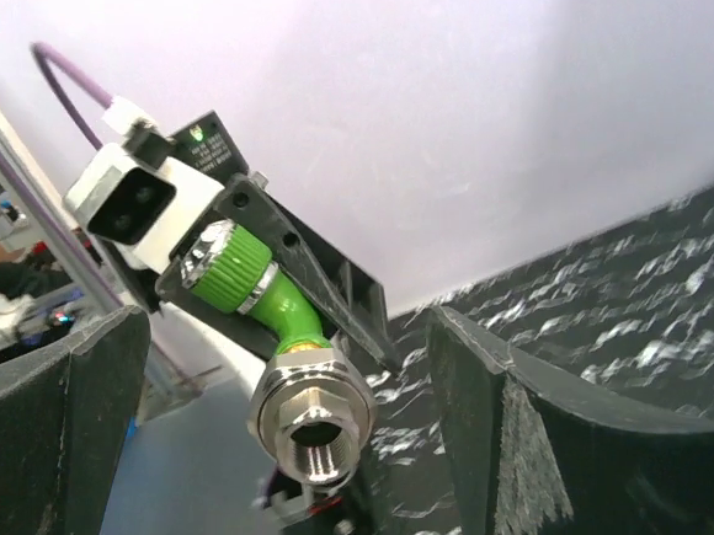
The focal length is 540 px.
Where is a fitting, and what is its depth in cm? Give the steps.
Location: (313, 415)
Opposite edges: (285, 474), (340, 352)
Size in the image = √((340 − 285)² + (474 − 352)²) = 134 px
True size ≈ 4.2 cm
Depth = focal length × true size ÷ size in the image = 540 × 4.2 ÷ 134 = 16.9 cm
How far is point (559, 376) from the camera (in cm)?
9.2
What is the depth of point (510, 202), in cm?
86.2
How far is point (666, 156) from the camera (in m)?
0.85
